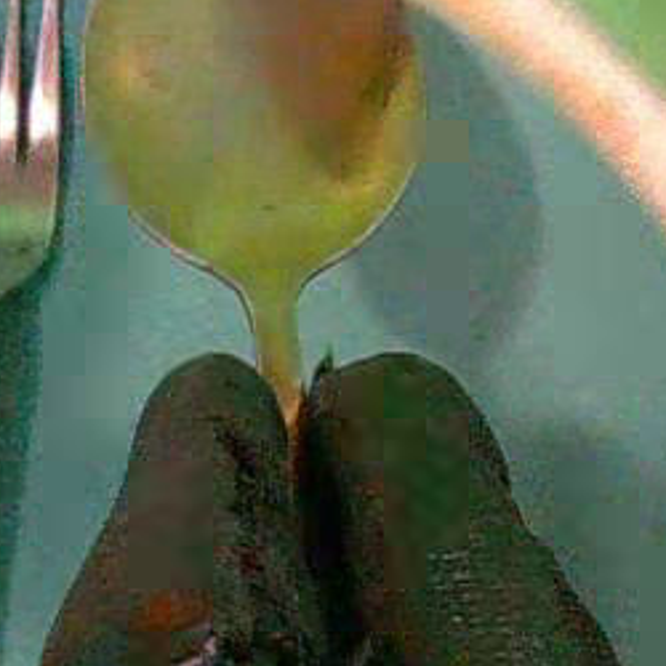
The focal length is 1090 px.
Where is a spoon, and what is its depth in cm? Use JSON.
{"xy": [257, 65], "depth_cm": 12.1}
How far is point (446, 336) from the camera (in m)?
0.164
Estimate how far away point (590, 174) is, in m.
0.179
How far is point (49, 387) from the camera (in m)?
0.160
